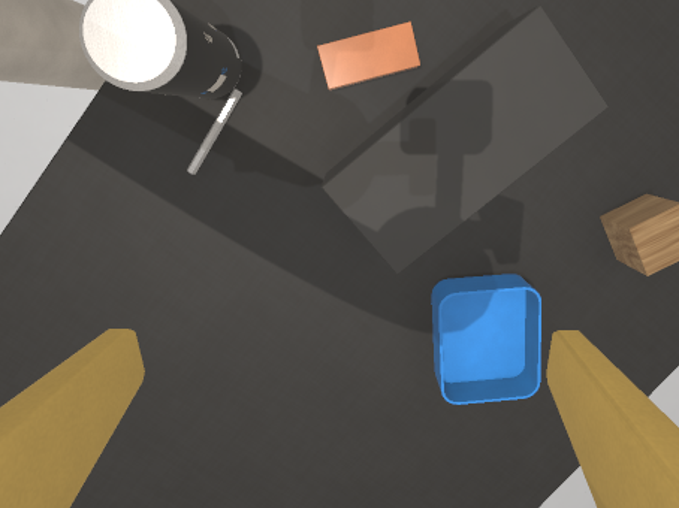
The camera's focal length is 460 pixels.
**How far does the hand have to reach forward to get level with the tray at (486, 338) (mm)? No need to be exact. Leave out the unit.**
261

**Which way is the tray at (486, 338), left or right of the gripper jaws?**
right

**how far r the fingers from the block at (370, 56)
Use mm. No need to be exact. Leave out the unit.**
280

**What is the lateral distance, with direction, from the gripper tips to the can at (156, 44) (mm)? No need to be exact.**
105 to the left

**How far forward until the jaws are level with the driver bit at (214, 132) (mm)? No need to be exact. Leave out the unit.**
270

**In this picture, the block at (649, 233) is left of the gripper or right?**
right

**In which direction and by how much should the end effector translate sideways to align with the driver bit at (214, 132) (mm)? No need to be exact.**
124 to the left

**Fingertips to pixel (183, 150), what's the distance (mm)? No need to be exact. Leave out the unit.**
312

